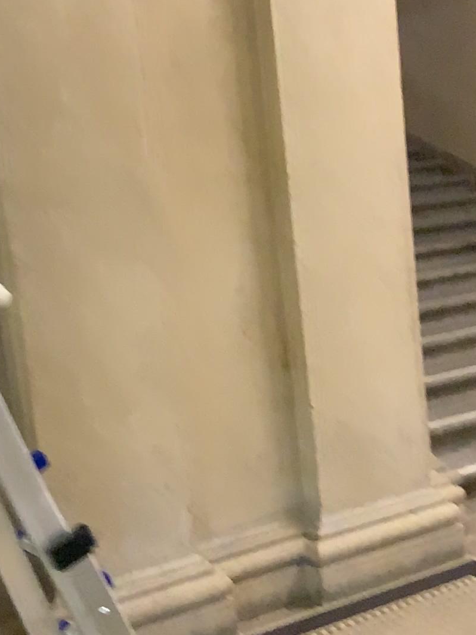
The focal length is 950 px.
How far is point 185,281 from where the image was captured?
3406mm

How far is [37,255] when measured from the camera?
3026 millimetres

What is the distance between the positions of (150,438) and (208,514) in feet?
1.36

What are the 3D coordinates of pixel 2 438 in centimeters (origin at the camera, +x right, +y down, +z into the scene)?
(-45, 23, 178)

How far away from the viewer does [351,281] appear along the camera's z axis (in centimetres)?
368

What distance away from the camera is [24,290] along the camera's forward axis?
3009 millimetres

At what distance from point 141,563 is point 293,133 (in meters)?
1.63

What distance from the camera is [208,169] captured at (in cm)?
346

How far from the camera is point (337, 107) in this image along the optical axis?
11.8 ft

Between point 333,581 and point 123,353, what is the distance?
1.22m

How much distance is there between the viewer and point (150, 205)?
329 cm

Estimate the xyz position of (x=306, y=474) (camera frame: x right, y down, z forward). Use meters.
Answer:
(0.27, 0.61, 3.73)

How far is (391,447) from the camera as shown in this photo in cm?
384

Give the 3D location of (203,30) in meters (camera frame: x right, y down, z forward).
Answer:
(-0.12, -1.02, 3.43)

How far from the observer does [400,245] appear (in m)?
3.82
